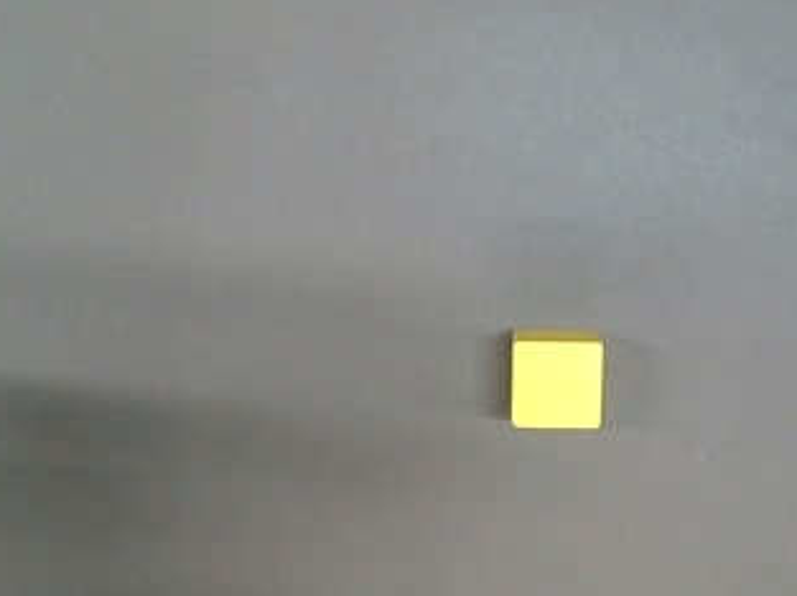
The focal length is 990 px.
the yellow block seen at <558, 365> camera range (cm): 55
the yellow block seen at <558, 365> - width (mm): 50
